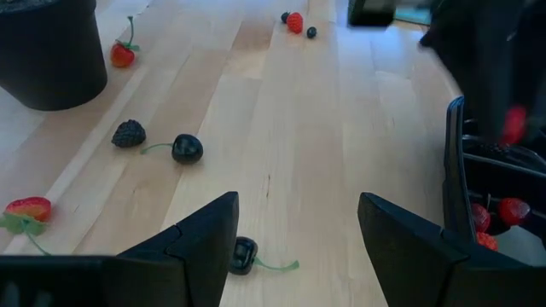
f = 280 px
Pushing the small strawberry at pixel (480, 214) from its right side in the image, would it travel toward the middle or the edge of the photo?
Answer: the middle
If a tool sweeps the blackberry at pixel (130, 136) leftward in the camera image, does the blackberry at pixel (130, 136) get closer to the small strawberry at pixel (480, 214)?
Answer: no
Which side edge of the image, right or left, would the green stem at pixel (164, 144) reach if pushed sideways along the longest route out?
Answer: right
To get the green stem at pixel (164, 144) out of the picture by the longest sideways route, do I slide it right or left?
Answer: right
